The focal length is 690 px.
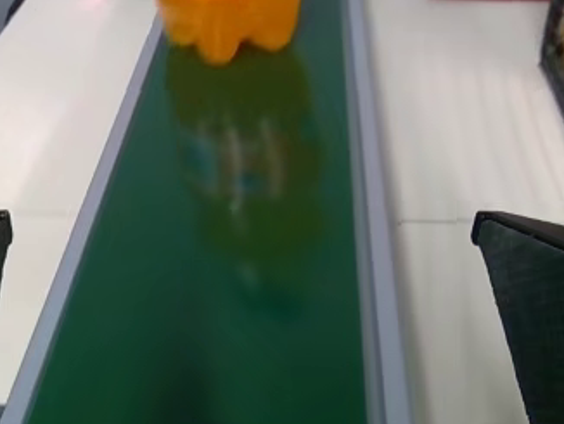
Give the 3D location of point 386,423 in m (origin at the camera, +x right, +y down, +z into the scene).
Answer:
(0.022, 0.045, 0.151)

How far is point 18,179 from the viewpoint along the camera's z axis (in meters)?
0.36

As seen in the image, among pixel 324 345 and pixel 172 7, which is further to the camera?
pixel 172 7

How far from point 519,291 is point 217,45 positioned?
201 mm

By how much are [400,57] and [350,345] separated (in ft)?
0.88

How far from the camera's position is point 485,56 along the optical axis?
39.9 cm

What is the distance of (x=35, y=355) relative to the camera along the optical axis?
16.6cm

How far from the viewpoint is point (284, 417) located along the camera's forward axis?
153 mm

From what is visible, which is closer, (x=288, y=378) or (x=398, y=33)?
(x=288, y=378)

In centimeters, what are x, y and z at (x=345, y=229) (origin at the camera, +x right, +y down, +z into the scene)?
(1.7, 0.5, 19.6)

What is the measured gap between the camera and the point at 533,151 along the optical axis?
339 millimetres

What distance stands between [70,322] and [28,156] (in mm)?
225

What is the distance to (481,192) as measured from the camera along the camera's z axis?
318 mm

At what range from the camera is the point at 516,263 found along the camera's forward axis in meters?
0.10

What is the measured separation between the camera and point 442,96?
0.37 m

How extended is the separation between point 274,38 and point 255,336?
149mm

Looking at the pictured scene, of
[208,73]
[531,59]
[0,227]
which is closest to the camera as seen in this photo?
[0,227]

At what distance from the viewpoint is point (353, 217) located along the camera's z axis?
201mm

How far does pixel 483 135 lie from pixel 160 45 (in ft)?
0.54

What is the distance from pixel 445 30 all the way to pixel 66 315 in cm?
31.9

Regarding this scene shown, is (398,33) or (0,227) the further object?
(398,33)

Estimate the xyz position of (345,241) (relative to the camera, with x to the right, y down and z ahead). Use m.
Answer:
(0.017, 0.008, 0.193)

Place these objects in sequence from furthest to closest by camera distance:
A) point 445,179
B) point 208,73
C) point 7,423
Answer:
point 445,179 > point 208,73 > point 7,423
